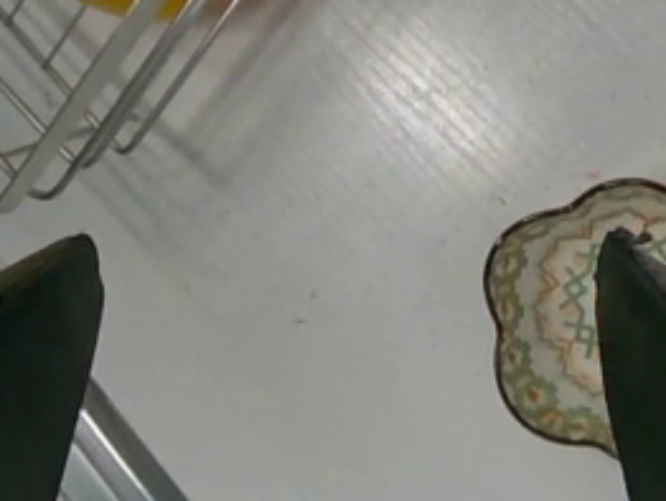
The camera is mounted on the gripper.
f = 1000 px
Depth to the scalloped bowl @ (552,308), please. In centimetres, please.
approx. 37.7 cm
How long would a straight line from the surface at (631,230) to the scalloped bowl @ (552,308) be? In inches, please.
approx. 1.6 in
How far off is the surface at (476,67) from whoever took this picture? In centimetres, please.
approx. 38.4 cm
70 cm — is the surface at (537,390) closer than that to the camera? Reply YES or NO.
YES
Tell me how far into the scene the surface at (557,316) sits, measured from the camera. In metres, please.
approx. 0.378 m
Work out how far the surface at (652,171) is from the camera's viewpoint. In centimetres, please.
approx. 36.2 cm
